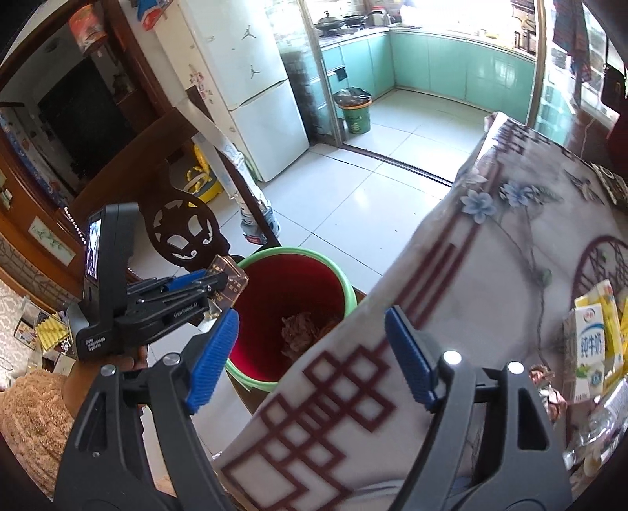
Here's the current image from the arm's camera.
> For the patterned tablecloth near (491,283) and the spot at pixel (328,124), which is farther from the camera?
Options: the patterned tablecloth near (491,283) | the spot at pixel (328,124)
the spot at pixel (328,124)
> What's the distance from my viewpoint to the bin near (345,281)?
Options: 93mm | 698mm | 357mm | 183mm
357mm
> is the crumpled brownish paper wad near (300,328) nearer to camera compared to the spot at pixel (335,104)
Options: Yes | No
Yes
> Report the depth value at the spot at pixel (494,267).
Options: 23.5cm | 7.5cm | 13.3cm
23.5cm
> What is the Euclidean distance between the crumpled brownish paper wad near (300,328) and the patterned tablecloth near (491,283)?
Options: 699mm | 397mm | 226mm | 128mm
397mm
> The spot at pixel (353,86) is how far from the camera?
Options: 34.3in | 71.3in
71.3in
